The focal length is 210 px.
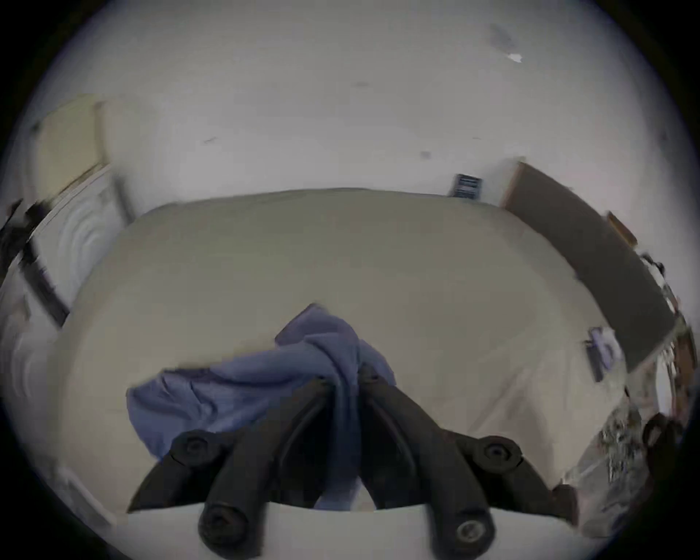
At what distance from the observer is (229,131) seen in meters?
0.606

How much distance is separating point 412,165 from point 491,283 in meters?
0.661

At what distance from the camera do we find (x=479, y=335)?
35.9 centimetres

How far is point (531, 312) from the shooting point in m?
0.405

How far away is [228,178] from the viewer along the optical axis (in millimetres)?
744

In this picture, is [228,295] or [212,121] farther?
[212,121]

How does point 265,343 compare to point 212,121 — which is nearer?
point 265,343

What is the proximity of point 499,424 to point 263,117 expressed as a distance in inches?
44.66

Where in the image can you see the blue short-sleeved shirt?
[243, 382]

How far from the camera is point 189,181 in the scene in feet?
2.291

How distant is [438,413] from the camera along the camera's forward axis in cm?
25.7

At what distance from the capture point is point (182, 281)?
39.6 cm

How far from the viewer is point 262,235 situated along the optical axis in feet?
1.791

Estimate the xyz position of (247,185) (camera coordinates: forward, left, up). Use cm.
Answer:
(78.5, 45.8, 42.4)

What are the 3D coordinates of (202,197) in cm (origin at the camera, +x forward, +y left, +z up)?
(77.0, 70.0, 39.5)

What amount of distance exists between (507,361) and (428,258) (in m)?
0.321

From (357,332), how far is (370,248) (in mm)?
254

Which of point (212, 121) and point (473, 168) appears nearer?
point (212, 121)
